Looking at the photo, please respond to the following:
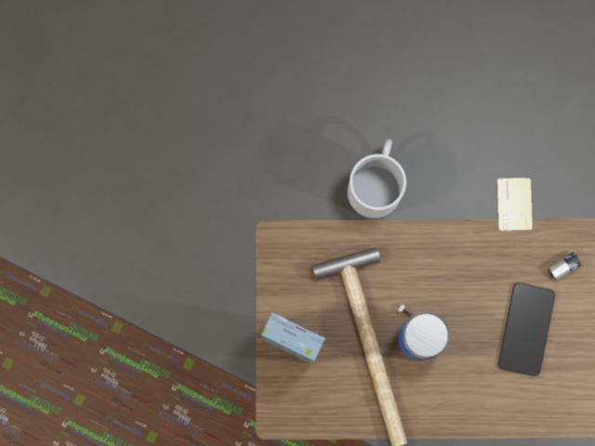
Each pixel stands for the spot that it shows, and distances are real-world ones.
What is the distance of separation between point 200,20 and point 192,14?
0.02m

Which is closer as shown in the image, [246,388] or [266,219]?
[266,219]

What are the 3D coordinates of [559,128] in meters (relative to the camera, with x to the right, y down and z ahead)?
(0.440, -0.159, 2.558)

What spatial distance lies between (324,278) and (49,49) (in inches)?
23.80

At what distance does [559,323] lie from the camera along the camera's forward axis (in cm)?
251.6

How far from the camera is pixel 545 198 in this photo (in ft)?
8.34

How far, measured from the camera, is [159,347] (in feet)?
10.63

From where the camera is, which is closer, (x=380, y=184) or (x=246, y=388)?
(x=380, y=184)

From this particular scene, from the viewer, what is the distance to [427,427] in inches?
98.19

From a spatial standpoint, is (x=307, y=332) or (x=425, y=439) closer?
(x=307, y=332)

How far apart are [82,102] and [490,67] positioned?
690mm

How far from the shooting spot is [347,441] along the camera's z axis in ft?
10.55

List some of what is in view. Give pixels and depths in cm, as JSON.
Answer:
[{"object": "battery", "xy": [564, 266], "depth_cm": 250.2}, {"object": "hammer", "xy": [366, 331], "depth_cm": 248.8}]

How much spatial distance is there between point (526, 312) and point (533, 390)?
12.8 centimetres

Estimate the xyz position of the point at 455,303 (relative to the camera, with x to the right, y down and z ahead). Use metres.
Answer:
(0.261, 0.133, 2.520)

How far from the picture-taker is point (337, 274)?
2511mm

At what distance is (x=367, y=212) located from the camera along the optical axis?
248.2 cm

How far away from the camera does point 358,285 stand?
2.50 metres
